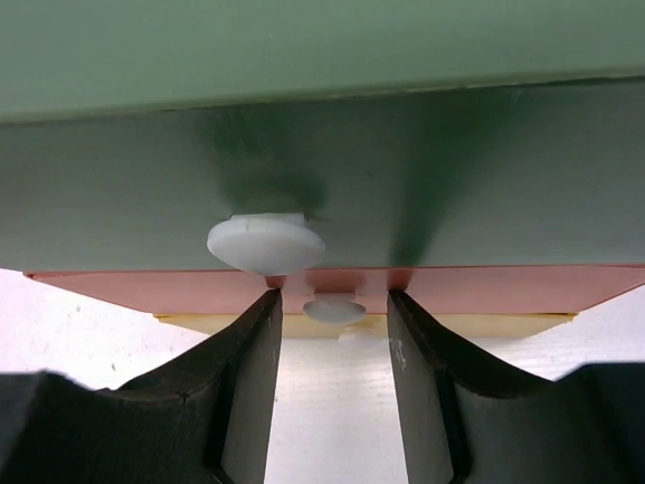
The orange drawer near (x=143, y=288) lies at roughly 14.6 cm from the camera.
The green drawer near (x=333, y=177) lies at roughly 7.3 cm from the camera.
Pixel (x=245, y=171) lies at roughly 7.2 cm from the camera.
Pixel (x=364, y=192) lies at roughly 7.8 cm from the camera.
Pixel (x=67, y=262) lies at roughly 12.0 cm from the camera.
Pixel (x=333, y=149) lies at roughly 6.5 cm from the camera.
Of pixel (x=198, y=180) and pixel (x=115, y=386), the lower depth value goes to pixel (x=198, y=180).
